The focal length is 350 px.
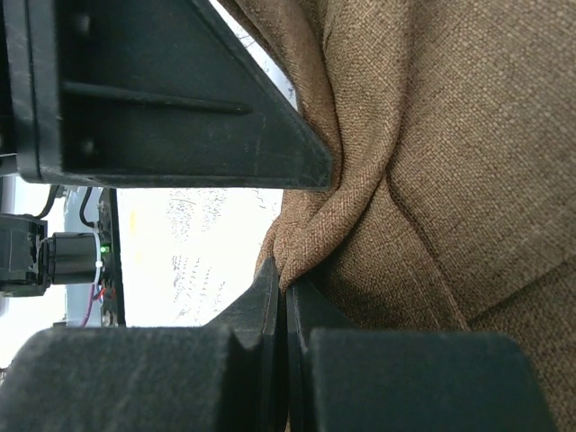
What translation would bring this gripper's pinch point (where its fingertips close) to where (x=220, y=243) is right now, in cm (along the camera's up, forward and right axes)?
(0.5, 6.3, -3.9)

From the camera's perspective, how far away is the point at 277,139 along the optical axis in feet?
0.355

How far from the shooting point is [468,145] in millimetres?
97

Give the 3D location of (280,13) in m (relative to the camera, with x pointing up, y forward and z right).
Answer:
(0.068, 0.115, -0.003)

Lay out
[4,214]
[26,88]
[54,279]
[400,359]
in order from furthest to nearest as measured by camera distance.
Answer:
1. [54,279]
2. [4,214]
3. [26,88]
4. [400,359]

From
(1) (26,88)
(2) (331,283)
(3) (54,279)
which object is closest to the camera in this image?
(1) (26,88)

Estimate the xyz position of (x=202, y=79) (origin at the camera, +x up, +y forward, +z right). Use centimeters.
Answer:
(3.9, 9.9, -2.4)

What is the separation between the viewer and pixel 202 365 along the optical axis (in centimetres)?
3.2

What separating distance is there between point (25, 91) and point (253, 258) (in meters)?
0.124

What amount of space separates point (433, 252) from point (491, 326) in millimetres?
24

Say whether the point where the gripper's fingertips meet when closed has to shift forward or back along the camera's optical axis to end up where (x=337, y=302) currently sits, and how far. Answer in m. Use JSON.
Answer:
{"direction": "back", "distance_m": 0.024}

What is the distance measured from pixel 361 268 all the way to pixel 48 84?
99 mm

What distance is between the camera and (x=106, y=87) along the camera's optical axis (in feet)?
0.283

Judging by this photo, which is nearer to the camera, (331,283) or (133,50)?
(133,50)

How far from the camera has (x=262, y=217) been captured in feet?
0.586

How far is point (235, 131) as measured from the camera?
0.105m

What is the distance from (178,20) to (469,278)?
0.105 metres

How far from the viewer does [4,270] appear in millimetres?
344

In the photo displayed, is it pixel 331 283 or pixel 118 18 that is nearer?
pixel 118 18

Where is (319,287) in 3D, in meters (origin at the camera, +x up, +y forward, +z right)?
(-0.025, 0.130, 0.012)

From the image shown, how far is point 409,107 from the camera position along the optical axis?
0.110m

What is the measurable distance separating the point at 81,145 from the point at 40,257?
0.370 metres

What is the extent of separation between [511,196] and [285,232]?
74 millimetres

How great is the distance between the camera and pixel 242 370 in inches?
1.61

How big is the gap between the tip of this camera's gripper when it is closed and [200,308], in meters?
0.107

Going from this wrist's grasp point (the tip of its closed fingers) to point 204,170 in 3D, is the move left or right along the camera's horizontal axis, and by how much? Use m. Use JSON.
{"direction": "left", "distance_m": 0.023}

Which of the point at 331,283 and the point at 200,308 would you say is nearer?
the point at 331,283
